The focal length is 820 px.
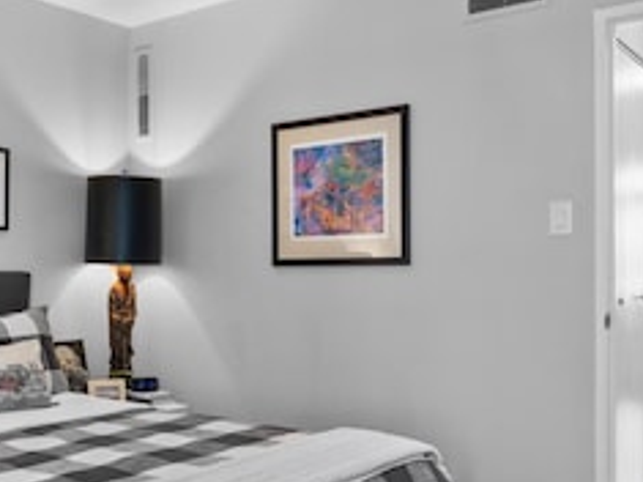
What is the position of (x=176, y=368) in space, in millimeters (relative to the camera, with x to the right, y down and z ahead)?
(-834, 722, 4543)

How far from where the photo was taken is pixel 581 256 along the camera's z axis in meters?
3.41

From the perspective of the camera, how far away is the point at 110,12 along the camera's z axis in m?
4.55

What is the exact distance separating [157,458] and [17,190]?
2.17m

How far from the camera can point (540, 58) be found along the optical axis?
3.53 meters

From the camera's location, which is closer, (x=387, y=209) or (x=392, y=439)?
(x=392, y=439)

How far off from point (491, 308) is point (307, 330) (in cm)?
95

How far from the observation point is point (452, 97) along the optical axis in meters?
3.73

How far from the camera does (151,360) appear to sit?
4.65 metres

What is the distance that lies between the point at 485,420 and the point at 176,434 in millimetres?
1454

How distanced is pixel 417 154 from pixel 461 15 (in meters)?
0.62

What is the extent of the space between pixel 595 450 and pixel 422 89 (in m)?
1.67

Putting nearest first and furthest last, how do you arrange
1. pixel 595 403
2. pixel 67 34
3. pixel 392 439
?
pixel 392 439 < pixel 595 403 < pixel 67 34

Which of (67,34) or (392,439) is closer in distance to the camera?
(392,439)

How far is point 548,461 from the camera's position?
3449mm

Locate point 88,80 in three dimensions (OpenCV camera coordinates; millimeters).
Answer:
(-1325, -901, 4517)

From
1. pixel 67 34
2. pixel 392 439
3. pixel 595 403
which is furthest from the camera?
pixel 67 34

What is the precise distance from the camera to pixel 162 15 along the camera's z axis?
4.62 metres

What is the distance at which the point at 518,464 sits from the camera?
3.51m

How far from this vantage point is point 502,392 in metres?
3.56

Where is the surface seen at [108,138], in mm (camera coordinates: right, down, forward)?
(-1246, -590, 4629)

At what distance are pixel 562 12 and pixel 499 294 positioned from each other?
1.16m

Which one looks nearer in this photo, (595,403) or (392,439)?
(392,439)
